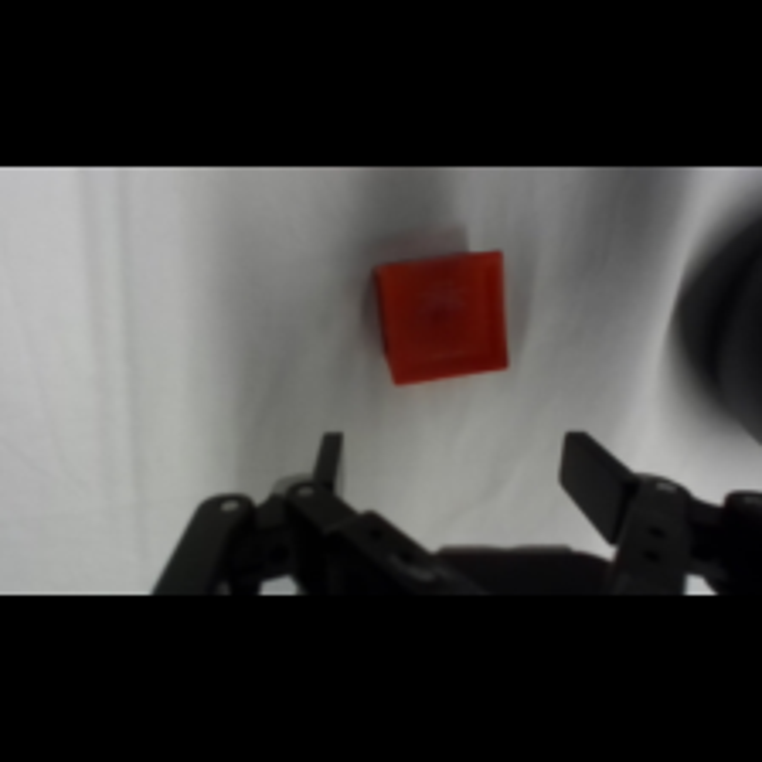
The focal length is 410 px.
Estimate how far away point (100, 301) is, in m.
0.223
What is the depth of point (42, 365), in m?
0.231
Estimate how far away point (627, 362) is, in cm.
24.9
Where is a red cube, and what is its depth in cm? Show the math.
Pixel: (443, 314)
Edge pixels: (381, 326), (506, 309)
Span in the image = sqrt((506 - 381)**2 + (326 - 309)**2) = 126 px
True span ~ 5.7 cm
Depth = focal length * true span / span in the image = 410 * 5.7 / 126 = 18.5 cm
